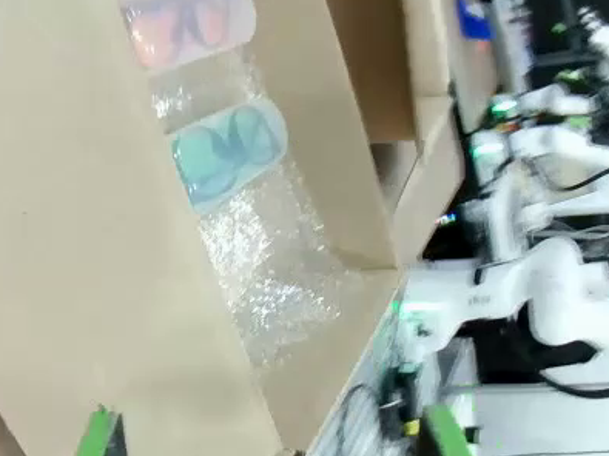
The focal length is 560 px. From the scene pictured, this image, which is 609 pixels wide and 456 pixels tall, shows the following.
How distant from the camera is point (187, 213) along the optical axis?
0.27m

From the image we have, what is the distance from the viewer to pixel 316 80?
0.49 meters

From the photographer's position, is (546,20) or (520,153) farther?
(546,20)

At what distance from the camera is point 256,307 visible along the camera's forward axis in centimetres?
46.4

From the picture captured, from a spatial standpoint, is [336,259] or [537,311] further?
[537,311]

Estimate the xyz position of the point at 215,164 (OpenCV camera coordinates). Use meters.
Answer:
(-0.065, -0.047, 0.404)

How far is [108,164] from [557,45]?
5.10m

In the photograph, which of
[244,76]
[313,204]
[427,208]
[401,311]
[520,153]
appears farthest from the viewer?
[520,153]

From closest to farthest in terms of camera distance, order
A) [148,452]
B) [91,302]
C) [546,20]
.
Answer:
[91,302] < [148,452] < [546,20]

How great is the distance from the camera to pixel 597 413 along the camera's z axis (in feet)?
10.71

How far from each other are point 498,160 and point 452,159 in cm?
122.8

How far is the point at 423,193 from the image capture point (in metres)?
0.95

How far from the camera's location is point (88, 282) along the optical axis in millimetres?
237

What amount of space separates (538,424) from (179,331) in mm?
3699

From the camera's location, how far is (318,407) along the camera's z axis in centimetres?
37.4

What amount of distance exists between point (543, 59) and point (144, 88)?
5092 millimetres

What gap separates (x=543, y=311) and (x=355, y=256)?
688 mm

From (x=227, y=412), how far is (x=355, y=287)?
9.45 inches

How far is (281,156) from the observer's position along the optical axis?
1.575 ft

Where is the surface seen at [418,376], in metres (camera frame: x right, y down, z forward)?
(0.248, 0.313, 1.148)

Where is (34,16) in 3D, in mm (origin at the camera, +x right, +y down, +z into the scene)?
(-115, -95, 212)

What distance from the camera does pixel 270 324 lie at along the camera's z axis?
0.47 meters

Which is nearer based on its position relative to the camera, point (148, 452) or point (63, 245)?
point (63, 245)
